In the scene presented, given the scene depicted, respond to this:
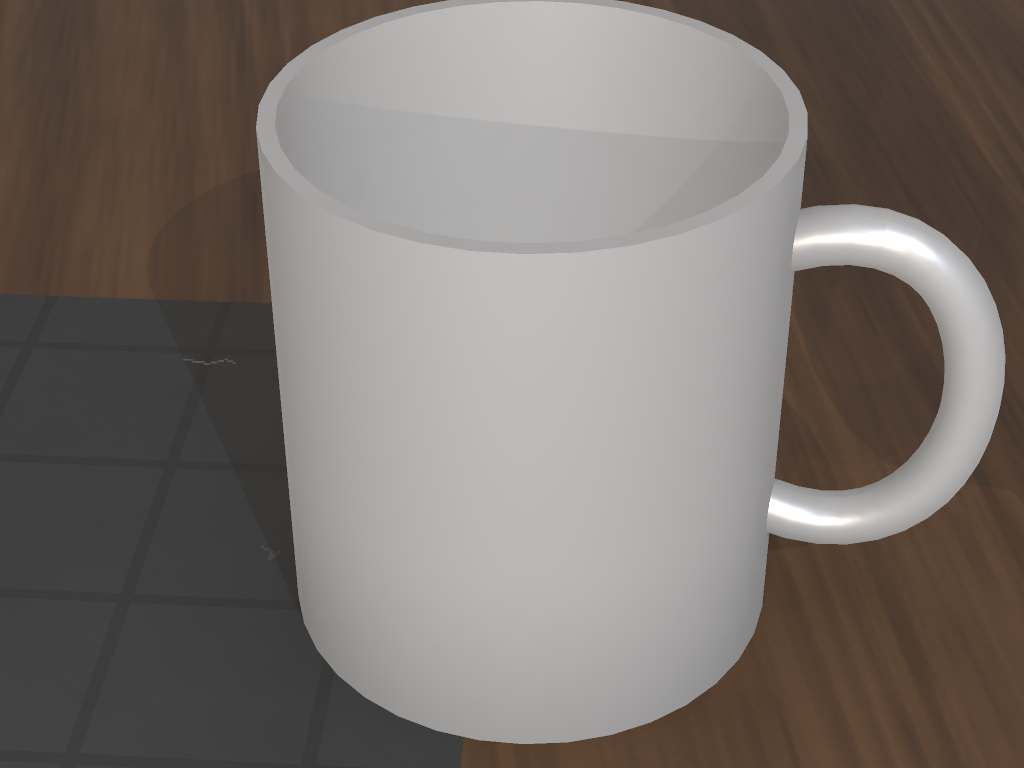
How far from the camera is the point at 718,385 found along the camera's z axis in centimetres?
30.5

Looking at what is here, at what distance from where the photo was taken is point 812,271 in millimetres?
461

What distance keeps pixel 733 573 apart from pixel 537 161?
88 mm

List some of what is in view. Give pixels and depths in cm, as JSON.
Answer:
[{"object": "mug", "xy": [563, 390], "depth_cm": 29.2}]

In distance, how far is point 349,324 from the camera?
0.297 m

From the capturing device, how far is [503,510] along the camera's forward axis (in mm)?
306

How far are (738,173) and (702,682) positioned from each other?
91 mm

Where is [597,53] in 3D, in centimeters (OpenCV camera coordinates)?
(1.6, -6.0, 35.1)

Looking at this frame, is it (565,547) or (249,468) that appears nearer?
(565,547)

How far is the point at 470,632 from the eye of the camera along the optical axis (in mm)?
322

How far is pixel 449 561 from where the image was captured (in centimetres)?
31.4

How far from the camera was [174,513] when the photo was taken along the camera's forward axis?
0.387 metres

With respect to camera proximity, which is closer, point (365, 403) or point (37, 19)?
point (365, 403)

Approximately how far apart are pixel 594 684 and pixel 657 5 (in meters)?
0.304

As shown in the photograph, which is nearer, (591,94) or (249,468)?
(591,94)

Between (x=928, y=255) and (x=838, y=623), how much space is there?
8.4 cm

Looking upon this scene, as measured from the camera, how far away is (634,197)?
365 millimetres

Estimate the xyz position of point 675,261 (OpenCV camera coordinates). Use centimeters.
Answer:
(2.4, -1.8, 28.4)
